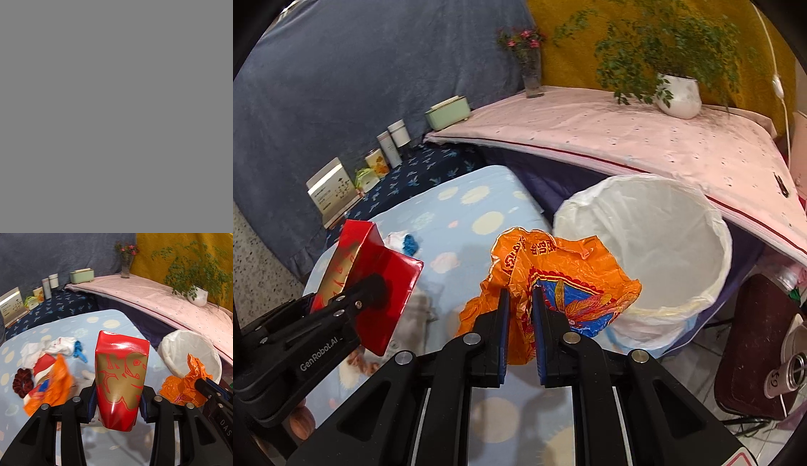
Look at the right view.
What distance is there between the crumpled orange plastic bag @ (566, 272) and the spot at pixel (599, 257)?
3.3cm
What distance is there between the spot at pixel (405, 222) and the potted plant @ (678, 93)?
80.9cm
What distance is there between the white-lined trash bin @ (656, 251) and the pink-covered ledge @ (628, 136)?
26.0cm
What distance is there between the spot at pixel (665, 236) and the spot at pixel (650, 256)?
6.3cm
